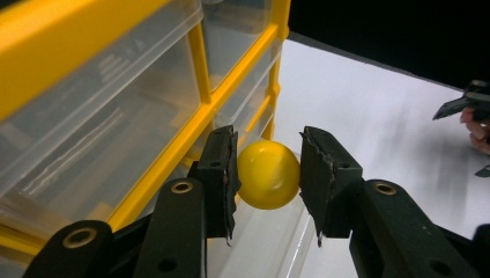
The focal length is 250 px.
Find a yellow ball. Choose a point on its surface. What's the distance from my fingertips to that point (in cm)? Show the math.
Where the fingertips would meet: pixel (266, 155), depth ~ 11.4 cm
Yellow ball: pixel (267, 174), depth ~ 8.6 cm
Ahead = object depth - fingertip depth = 8.6 - 11.4 = -2.8 cm
Right of the fingertips ~ -0.2 cm
Down from the fingertips ~ 0.4 cm
Total distance = sqrt(ahead**2 + right**2 + down**2) = sqrt((-2.8)**2 + (-0.2)**2 + 0.4**2) = 2.8 cm
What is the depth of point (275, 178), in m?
0.086
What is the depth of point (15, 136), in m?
0.074
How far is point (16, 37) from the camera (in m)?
0.062
